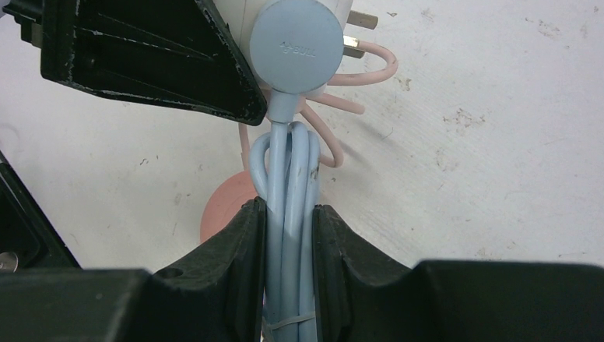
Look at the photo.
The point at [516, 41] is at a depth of 13.8 in.
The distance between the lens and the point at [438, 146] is 12.5 in.
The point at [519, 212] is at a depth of 11.3 in.
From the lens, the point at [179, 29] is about 4.9 in away.
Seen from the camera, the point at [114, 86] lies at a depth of 4.9 in.
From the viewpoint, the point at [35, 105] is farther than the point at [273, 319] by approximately 11.2 in.
